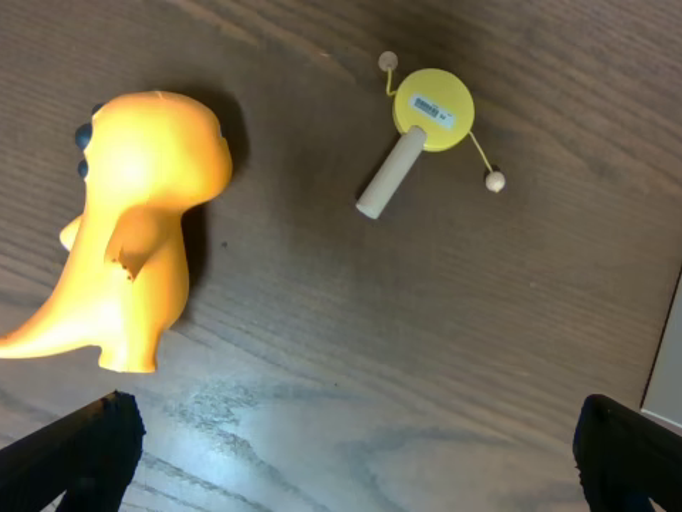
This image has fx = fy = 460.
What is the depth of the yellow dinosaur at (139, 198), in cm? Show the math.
Physical size ≈ 13.1 cm
Opposite edges: (71, 348), (187, 96)
Size in pixels = √((187 − 71)² + (348 − 96)²) = 277 px
Distance from the camera = focal length × physical size / size in pixels = 460 × 13.1 / 277 = 21.8 cm
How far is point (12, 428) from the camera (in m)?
0.26
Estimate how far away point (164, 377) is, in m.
0.27
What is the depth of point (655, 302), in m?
0.30
